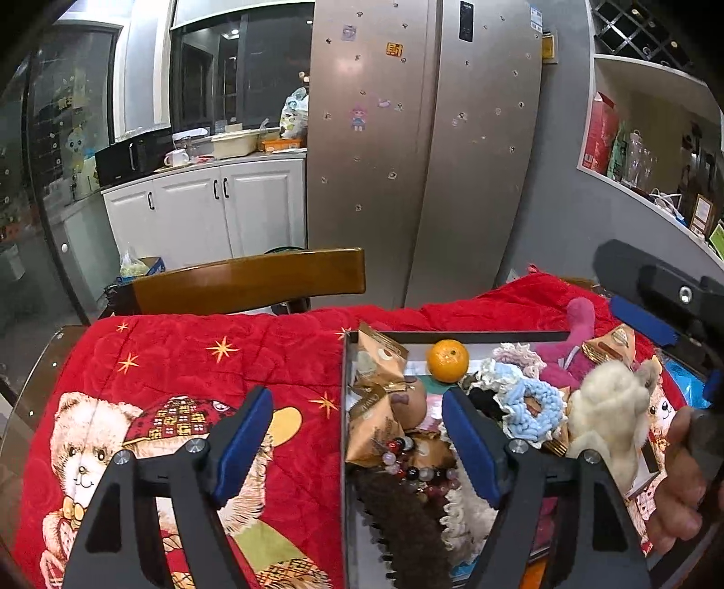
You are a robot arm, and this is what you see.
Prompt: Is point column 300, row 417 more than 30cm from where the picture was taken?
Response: no

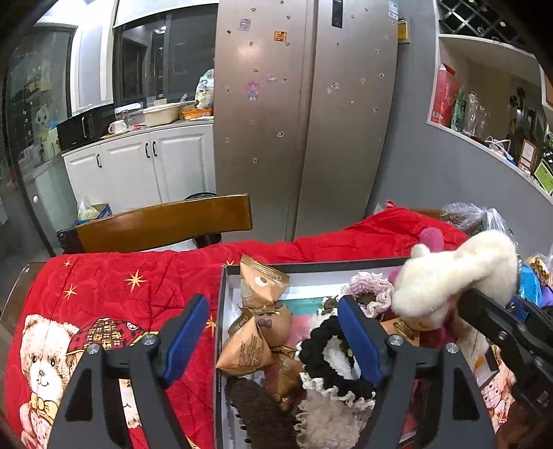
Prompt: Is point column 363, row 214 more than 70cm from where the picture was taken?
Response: yes

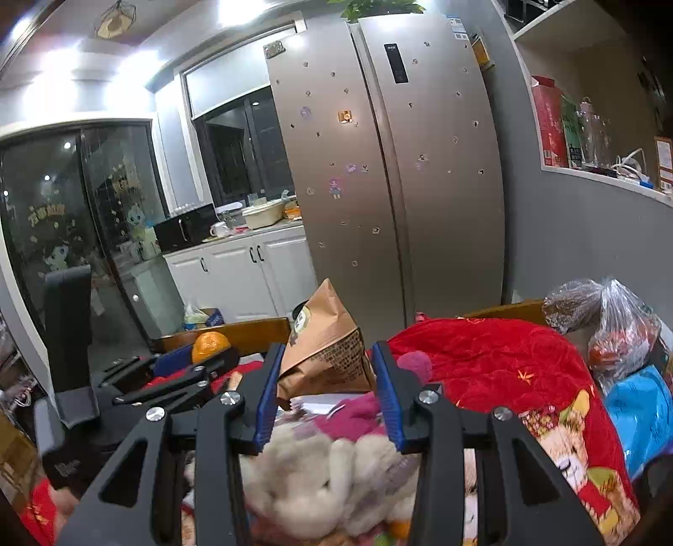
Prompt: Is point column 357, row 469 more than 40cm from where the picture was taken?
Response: no

